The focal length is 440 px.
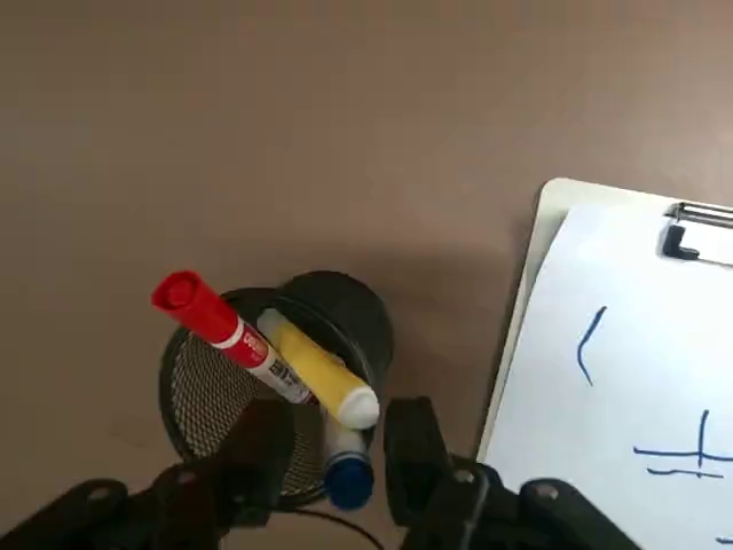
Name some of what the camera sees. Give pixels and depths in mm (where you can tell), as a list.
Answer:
- black mesh pen cup (195, 390)
- yellow pen (315, 372): 168 mm
- blue pen (347, 476): 129 mm
- red pen (219, 325): 155 mm

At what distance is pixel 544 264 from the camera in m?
0.239

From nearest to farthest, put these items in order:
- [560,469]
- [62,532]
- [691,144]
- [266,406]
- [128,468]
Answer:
1. [62,532]
2. [266,406]
3. [691,144]
4. [560,469]
5. [128,468]

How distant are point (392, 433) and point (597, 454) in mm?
187

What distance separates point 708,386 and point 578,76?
177 millimetres

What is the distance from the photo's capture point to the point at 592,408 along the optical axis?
0.802 feet

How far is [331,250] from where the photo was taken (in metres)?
0.260

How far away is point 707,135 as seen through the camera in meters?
0.222

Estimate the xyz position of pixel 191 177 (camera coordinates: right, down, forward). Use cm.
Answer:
(-10.8, -6.2, 26.8)

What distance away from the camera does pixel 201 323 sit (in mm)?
148

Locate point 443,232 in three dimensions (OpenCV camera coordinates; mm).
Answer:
(41, -27, 248)

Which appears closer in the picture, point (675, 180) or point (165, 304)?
point (165, 304)

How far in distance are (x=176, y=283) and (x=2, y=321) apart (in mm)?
250

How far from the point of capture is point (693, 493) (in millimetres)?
241

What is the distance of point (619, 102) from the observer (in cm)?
22.6

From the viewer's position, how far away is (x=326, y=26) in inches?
9.64

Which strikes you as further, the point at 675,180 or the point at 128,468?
the point at 128,468
